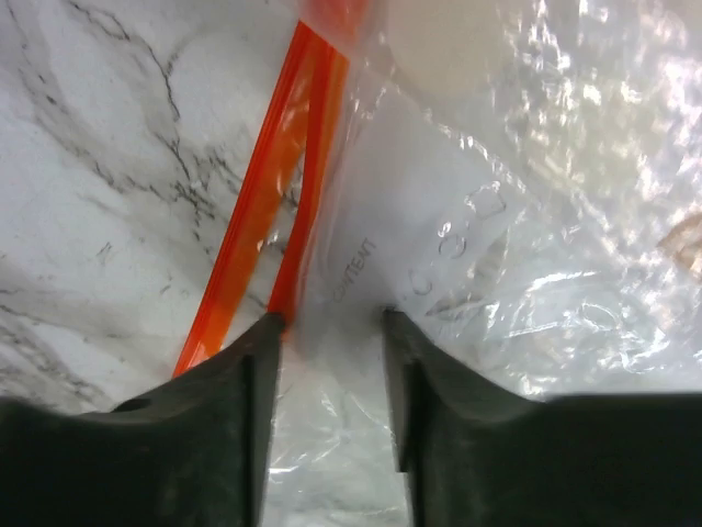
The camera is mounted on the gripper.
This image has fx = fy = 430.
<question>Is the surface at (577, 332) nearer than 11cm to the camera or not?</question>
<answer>no</answer>
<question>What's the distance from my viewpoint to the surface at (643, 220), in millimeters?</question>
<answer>127mm</answer>
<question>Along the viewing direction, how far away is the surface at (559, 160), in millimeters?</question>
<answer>119mm</answer>
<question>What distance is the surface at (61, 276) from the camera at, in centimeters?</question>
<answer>15.0cm</answer>
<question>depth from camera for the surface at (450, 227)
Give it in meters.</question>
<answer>0.130m</answer>
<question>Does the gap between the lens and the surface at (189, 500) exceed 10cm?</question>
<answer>no</answer>
